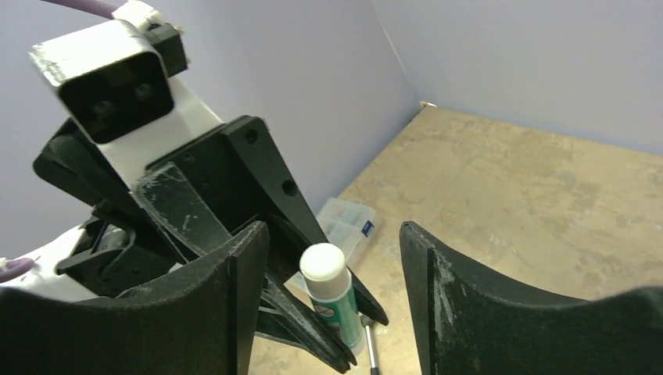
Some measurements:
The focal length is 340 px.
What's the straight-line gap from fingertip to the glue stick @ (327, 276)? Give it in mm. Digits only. 15
